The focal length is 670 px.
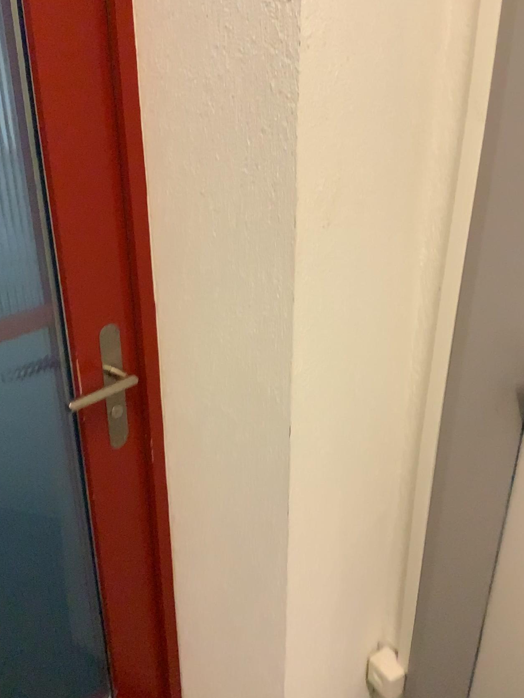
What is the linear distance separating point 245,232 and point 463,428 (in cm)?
51

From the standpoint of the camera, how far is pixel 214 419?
1.08 m

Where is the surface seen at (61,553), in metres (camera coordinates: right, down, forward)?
(-0.62, 0.64, 2.09)

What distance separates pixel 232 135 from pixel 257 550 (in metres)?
0.66

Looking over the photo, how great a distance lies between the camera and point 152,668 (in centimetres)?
146

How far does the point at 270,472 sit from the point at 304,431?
8cm

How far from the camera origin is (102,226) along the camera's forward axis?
999 millimetres

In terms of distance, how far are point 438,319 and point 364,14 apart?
1.62ft

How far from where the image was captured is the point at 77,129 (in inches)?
36.0

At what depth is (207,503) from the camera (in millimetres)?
1174

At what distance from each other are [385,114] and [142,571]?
3.13 ft

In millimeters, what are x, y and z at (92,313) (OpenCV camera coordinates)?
(-264, -56, 1038)

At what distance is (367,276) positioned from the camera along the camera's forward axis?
0.99 m

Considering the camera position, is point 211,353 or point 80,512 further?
point 80,512

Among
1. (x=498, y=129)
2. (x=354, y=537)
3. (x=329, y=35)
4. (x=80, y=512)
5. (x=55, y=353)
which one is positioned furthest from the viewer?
(x=80, y=512)

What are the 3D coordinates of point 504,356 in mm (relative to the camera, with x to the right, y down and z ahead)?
(391, 13, 1077)

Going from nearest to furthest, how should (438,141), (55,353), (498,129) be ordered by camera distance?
(498,129), (438,141), (55,353)

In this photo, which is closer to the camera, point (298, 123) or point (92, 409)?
point (298, 123)

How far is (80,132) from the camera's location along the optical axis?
0.92 metres

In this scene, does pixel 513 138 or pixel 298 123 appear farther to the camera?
pixel 513 138

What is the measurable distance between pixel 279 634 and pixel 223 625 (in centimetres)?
17

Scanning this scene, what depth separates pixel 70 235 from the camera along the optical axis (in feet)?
3.16

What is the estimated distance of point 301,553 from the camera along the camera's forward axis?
1.10 m
